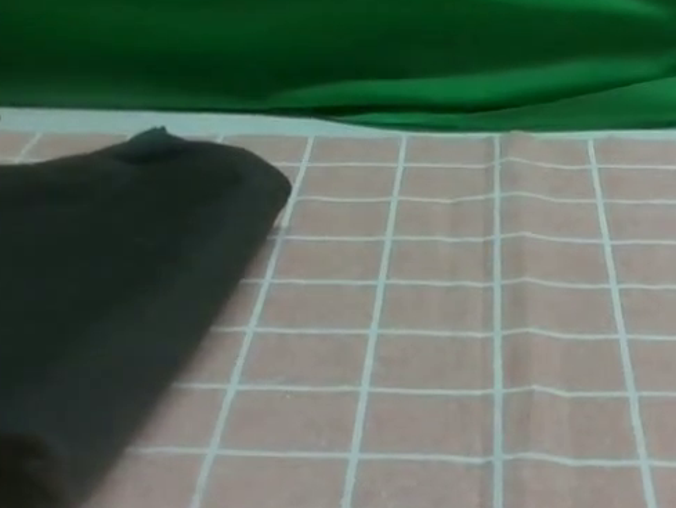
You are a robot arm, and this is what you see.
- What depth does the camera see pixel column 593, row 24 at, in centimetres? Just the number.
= 65.6
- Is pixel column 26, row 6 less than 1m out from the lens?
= yes
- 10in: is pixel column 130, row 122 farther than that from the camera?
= yes
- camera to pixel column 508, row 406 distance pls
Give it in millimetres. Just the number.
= 439
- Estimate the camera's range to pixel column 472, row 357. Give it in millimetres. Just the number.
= 468
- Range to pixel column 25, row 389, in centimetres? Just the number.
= 39.4
